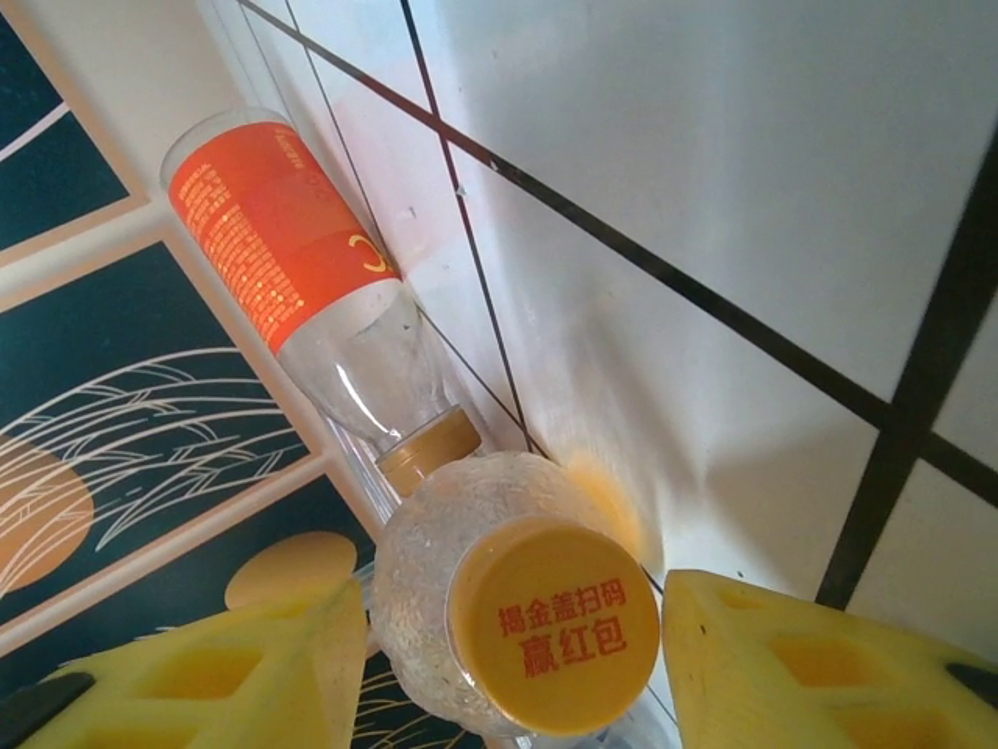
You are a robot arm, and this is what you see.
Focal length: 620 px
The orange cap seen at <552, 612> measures 31 millimeters across.
